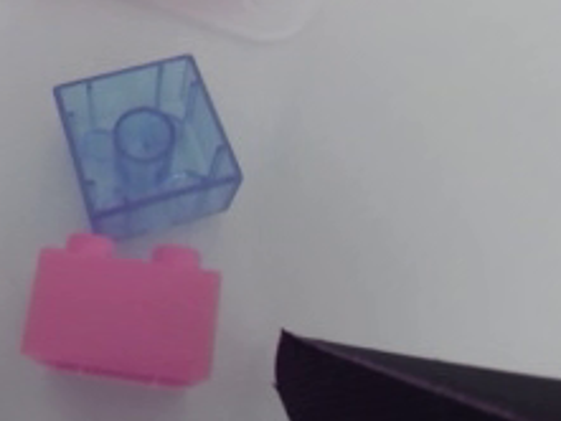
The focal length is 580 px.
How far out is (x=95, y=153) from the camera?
109 mm

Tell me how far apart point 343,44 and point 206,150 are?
0.07 m

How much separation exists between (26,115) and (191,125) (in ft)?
0.15

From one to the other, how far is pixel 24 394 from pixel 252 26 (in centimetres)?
11.1

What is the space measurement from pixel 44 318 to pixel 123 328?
0.01 meters

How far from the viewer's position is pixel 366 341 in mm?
132

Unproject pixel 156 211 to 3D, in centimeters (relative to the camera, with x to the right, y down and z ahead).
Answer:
(-2.5, 0.0, 11.4)

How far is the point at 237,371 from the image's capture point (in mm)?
122

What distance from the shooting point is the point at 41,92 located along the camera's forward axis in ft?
0.44

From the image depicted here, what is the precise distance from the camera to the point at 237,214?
0.14 m

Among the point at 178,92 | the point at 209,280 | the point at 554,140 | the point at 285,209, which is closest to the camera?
the point at 209,280

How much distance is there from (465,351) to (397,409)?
0.07 meters

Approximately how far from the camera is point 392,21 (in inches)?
6.69

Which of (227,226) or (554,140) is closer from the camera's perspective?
(227,226)

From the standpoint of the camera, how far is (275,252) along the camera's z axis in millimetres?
134

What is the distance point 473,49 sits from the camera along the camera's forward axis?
0.573 ft

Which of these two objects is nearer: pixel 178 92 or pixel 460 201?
pixel 178 92

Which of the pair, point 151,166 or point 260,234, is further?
point 260,234

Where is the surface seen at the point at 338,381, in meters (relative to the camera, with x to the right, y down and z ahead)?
(0.010, 0.027, 0.089)

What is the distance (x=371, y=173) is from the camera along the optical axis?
148 millimetres

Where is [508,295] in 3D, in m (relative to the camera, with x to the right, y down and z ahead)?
(0.063, 0.022, 0.146)

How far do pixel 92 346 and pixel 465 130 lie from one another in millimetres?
120

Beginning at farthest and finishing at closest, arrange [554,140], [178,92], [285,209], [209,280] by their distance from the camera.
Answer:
[554,140]
[285,209]
[178,92]
[209,280]
